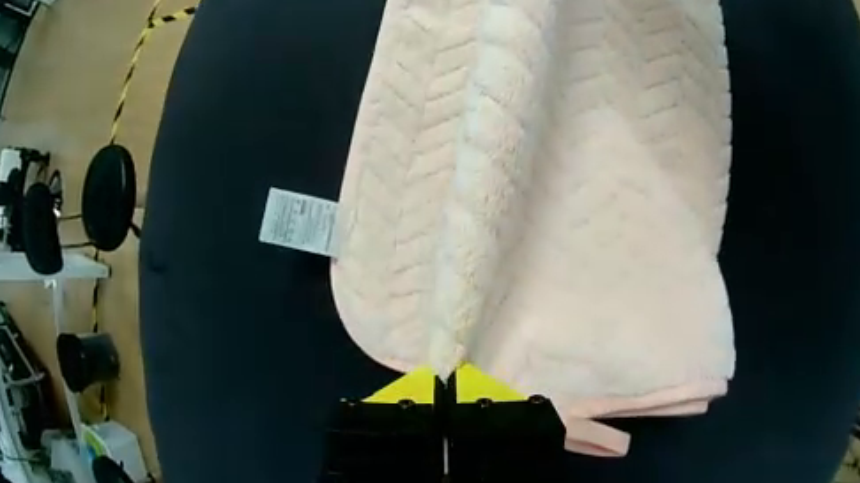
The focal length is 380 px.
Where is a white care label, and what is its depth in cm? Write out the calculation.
Pixel: (296, 222)
Endpoints: (295, 248), (306, 194)
Size in the image = √((306 − 295)² + (248 − 194)²) = 55 px
Actual size ≈ 3.2 cm
Depth = focal length × actual size ÷ size in the image = 380 × 3.2 ÷ 55 = 22.1 cm
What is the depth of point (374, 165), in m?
0.21
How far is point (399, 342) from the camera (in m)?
0.20
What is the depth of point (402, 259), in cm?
20.4
